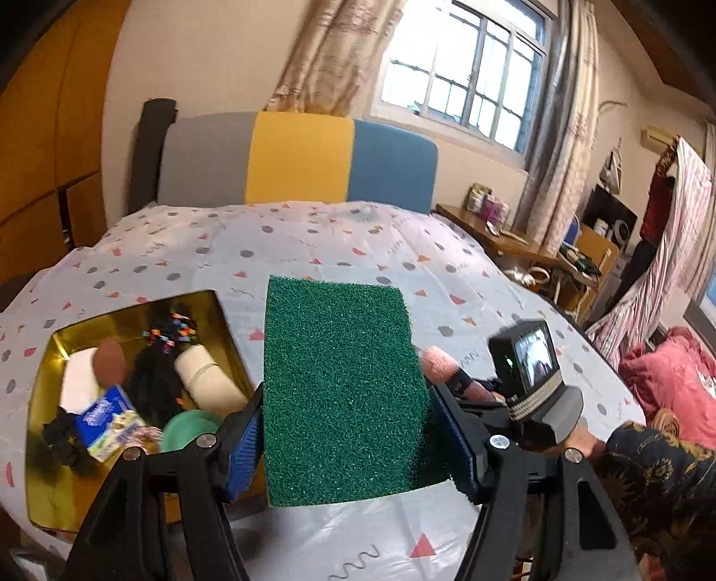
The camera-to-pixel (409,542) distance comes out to 17.6 cm.
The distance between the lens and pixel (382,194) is 100.1 cm.
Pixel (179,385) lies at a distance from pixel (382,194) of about 97.8 cm.
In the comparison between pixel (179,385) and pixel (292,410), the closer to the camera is pixel (292,410).
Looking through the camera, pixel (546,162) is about 127.2 cm away.
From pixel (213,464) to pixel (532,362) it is 25.7 cm.
